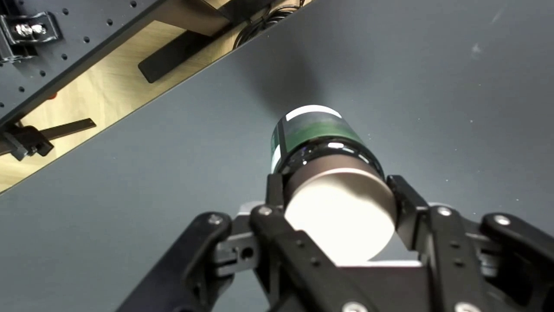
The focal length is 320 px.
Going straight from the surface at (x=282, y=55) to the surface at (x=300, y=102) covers 5.1 cm.
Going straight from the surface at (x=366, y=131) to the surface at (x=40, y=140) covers 43.5 cm.
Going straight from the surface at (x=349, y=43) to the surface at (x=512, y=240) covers 25.4 cm.
